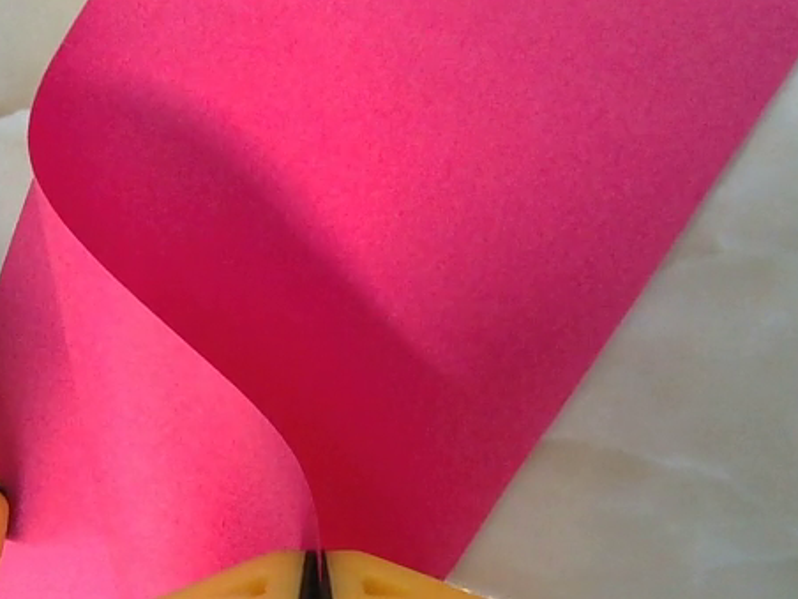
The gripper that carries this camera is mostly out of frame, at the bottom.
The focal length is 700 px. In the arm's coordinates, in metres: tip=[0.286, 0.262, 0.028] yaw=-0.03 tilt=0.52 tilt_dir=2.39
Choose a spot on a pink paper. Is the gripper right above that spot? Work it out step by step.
Pink paper: at (385, 140)
Going straight down, the gripper lands at: (360, 531)
Offset right in the picture ≈ 0.003 m
Offset up in the picture ≈ 0.060 m
Picture right, in the arm's axes = (cos(yaw), sin(yaw)) = (cos(-0.03), sin(-0.03)) = (1.000, -0.030)
Picture up, in the arm's axes = (-sin(yaw), cos(yaw)) = (0.030, 1.000)
Move = offset right * picture right + offset up * picture up = 0.003 * (1.000, -0.030) + 0.060 * (0.030, 1.000) = (0.005, 0.060) m
Target = tip + move = (0.286, 0.262) + (0.005, 0.060) = (0.291, 0.322) m
Length of the move = sqrt(0.005^2 + 0.060^2) = 0.060 m
Lined up (within 0.02 m)? 0.060 >= 0.02, so no
